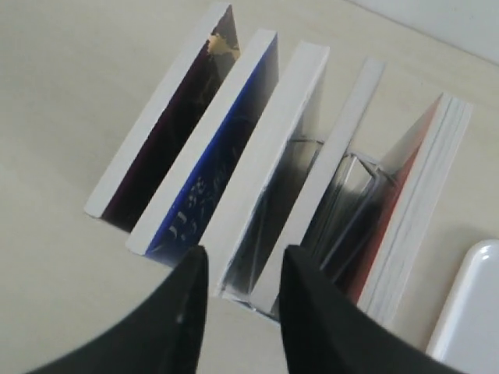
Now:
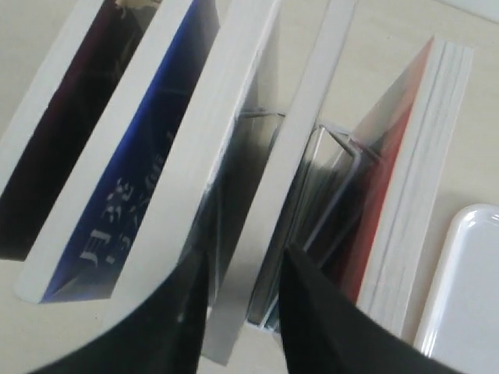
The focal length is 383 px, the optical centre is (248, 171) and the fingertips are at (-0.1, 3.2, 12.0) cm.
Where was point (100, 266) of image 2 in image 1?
[177, 240]
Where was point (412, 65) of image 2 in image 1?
[425, 114]
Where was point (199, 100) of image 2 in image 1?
[259, 133]
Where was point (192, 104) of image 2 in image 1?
[254, 134]
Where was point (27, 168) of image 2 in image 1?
[135, 169]
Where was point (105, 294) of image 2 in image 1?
[175, 264]
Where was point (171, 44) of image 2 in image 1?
[244, 86]
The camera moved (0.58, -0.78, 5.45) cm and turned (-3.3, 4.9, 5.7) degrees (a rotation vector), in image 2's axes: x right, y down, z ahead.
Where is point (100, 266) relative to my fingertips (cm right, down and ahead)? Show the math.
Same point in image 1: (177, 240)
Lens distortion: small
Without the rotation = (177, 240) rotated by (3.3, -4.9, -5.7) degrees = (150, 227)
Shift in x = 150 - 100 = 50 px
Pixels from centre = 150 - 248 = -98 px
Depth = (focal length * move right - pixels from centre * move ahead) / shift = (383 * 0.58 - (-98) * 5.45) / 50 = (222.14 - (-534.1)) / 50 = 756.24 / 50 = 15.1 cm
Right of the camera = (x - centre x) * depth / focal length = (100 - 248) * 15.1 / 383 = -5.8 cm
Down from the camera = (y - centre y) * depth / focal length = (266 - 171) * 15.1 / 383 = 3.7 cm
From the fingertips = (right, down, depth) - fingertips = (-5.8, 3.7, 15.1) - (-0.1, 3.2, 12.0) = (-5.7, 0.5, 3.1) cm
Between the fingers? no
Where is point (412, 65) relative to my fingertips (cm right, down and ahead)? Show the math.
Same point in image 1: (425, 114)
Lens distortion: small
Without the rotation = (425, 114) rotated by (3.3, -4.9, -5.7) degrees = (381, 78)
Shift in x = 381 - 412 = -31 px
Pixels from centre = 381 - 248 = 133 px
Depth = (focal length * move right - pixels from centre * move ahead) / shift = (383 * 0.58 - 133 * 5.45) / (-31) = (222.14 - 724.85) / (-31) = -502.71 / (-31) = 16.2 cm
Right of the camera = (x - centre x) * depth / focal length = (412 - 248) * 16.2 / 383 = 6.9 cm
Down from the camera = (y - centre y) * depth / focal length = (65 - 171) * 16.2 / 383 = -4.5 cm
From the fingertips = (right, down, depth) - fingertips = (6.9, -4.5, 16.2) - (-0.1, 3.2, 12.0) = (7.0, -7.7, 4.2) cm
Between the fingers? no
